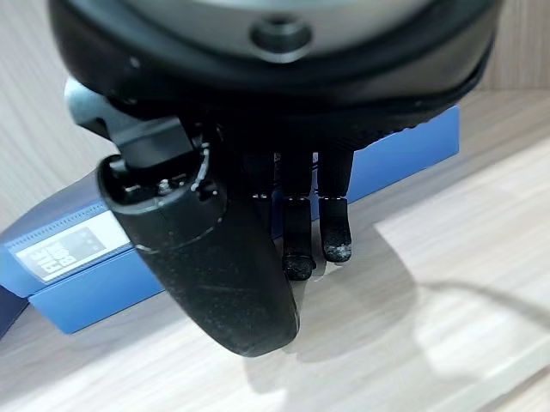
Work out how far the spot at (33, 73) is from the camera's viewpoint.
Close to 316 mm.
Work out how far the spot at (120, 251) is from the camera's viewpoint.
Close to 162 mm.
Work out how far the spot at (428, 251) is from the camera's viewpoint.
Close to 127 mm.
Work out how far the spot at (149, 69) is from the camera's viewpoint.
Close to 48 mm.
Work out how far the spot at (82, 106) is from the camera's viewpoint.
Close to 56 mm.
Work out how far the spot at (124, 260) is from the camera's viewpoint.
Close to 165 mm.
